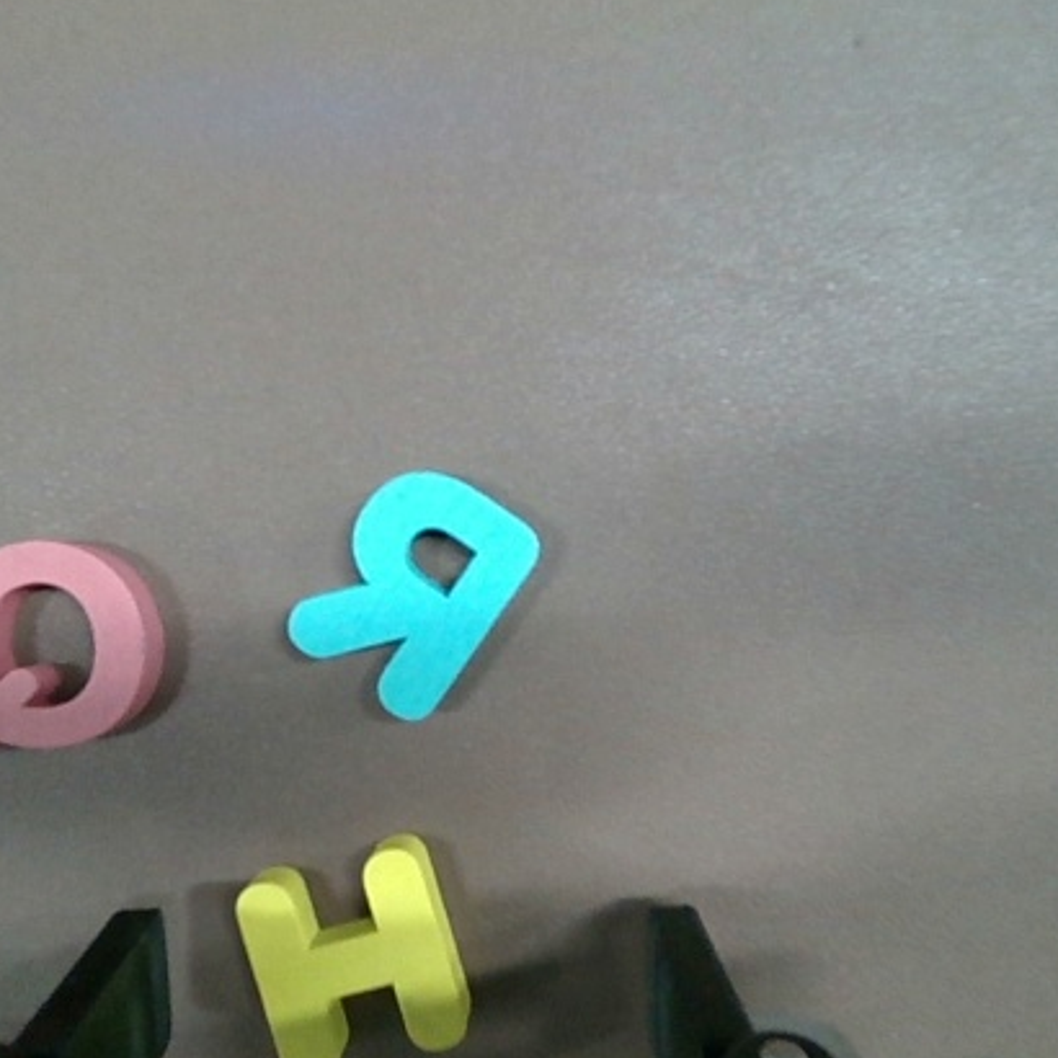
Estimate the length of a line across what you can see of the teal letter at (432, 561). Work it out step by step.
Real span ~ 2.8 cm
Endpoints: (373, 648), (481, 491)
Span in the image = sqrt((481 - 373)**2 + (648 - 491)**2) = 191 px
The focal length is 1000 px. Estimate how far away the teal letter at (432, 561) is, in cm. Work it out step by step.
Depth = focal length * real span / span in the image = 1000 * 2.8 / 191 = 14.7 cm
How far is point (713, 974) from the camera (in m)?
0.128
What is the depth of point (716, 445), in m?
0.150
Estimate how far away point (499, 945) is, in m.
0.156
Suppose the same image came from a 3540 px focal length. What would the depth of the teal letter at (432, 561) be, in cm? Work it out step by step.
Depth = focal length * real span / span in the image = 3540 * 2.8 / 191 = 51.9 cm
